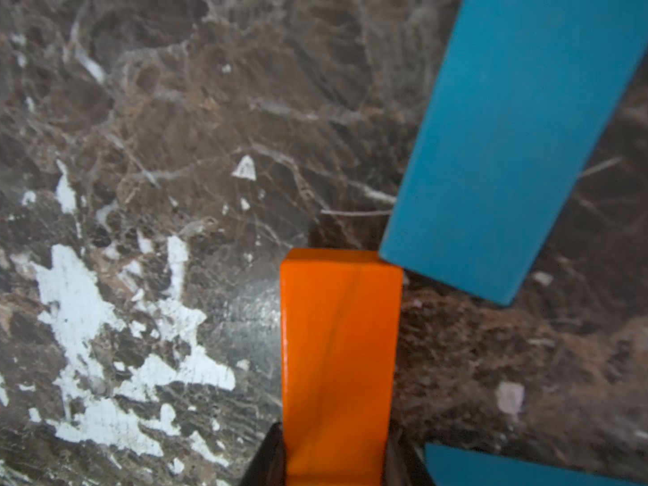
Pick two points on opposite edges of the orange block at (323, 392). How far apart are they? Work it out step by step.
Physical size ≈ 2.8 cm
Endpoints: (282, 392), (391, 392)
Size in the image = 391 - 282 = 109 px
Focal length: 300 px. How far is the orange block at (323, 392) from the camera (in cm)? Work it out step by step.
Depth = focal length × physical size / size in the image = 300 × 2.8 / 109 = 7.7 cm
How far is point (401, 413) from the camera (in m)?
0.093
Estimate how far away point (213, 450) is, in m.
0.125
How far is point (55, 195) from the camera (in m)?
0.106
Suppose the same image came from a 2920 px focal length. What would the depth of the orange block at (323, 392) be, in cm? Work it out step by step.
Depth = focal length × physical size / size in the image = 2920 × 2.8 / 109 = 75.0 cm
